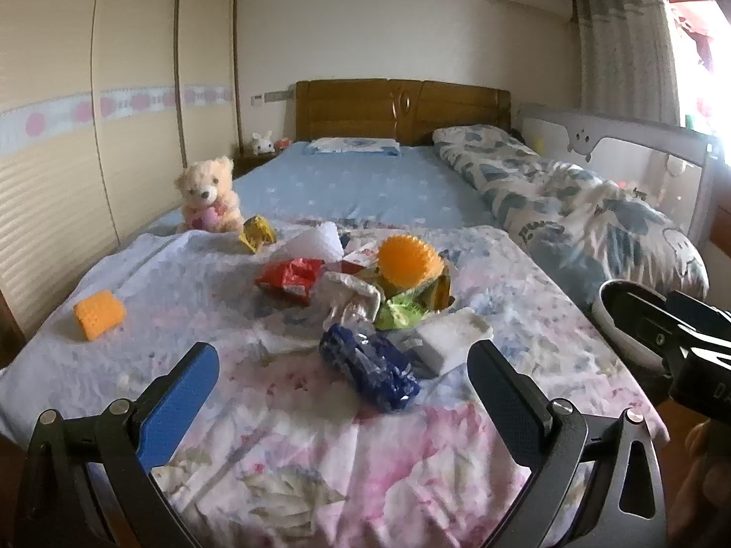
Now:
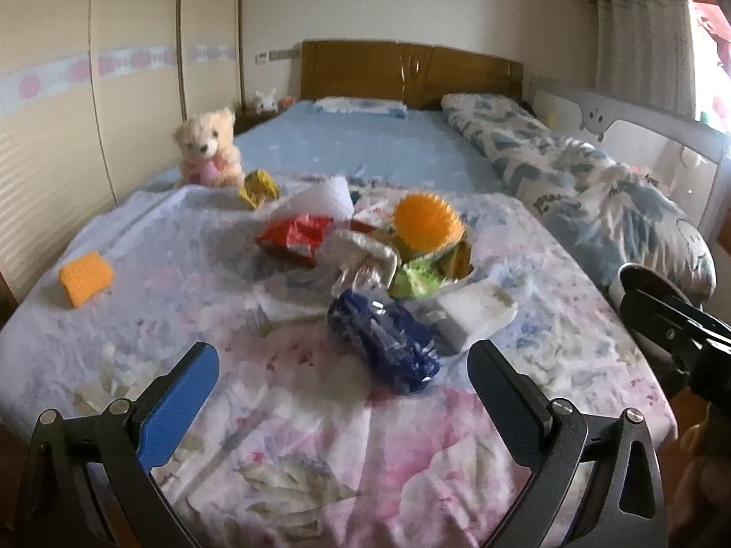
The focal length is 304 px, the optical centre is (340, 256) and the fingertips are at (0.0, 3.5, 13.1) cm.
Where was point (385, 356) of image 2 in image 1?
[368, 380]
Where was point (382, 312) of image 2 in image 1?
[366, 342]
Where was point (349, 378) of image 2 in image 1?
[339, 400]
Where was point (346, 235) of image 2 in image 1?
[334, 276]
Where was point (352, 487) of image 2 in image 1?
[341, 493]
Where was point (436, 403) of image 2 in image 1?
[417, 420]
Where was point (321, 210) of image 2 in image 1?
[313, 254]
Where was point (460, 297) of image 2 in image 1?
[438, 327]
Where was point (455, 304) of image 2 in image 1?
[433, 333]
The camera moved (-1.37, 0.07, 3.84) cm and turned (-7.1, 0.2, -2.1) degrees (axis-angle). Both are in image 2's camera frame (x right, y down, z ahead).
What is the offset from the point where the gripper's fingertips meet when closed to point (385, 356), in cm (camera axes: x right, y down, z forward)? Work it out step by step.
Same point in image 1: (368, 380)
Lens distortion: small
Corrected for the turn = (368, 380) rotated by (7.1, -0.2, 2.1) degrees = (362, 339)
Shift in x = 362 − 385 = -23 px
Pixels from centre = 362 − 340 = 22 px
Depth = (focal length × move right − pixels from centre × move ahead) / shift = (304 × (-1.37) − 22 × 3.84) / (-23) = (-416.48 − 84.48) / (-23) = -500.96 / (-23) = 21.8 cm
Right of the camera ≈ 3.3 cm
Down from the camera ≈ 7.5 cm
Offset = (right, down, depth) − fingertips = (3.3, 7.5, 21.8) − (0.0, 3.5, 13.1) = (3.3, 4.0, 8.7) cm
Between the fingers? no
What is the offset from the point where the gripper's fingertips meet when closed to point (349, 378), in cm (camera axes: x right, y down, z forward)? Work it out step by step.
Same point in image 1: (339, 400)
Lens distortion: too large to triangulate
Estimated depth ≈ 23.0 cm
Right of the camera ≈ 0.7 cm
Down from the camera ≈ 9.8 cm
Offset = (right, down, depth) − fingertips = (0.7, 9.8, 23.0) − (0.0, 3.5, 13.1) = (0.7, 6.3, 9.9) cm
Between the fingers? no
